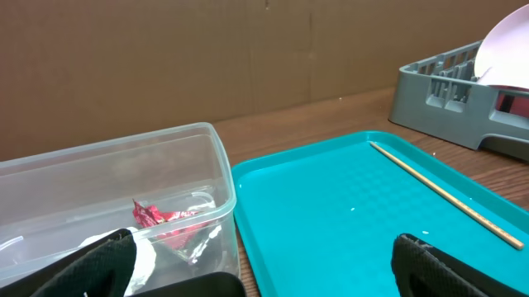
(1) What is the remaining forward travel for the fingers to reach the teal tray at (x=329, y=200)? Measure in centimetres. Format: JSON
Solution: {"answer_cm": 22}
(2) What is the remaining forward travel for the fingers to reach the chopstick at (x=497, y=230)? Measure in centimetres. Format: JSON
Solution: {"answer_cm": 15}
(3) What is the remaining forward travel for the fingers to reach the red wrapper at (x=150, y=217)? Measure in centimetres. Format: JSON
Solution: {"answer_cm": 20}
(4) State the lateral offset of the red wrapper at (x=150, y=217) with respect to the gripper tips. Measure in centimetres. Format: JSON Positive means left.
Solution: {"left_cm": 15}
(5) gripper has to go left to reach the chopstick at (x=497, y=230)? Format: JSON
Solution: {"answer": false}
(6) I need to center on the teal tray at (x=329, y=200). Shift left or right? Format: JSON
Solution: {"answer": "right"}
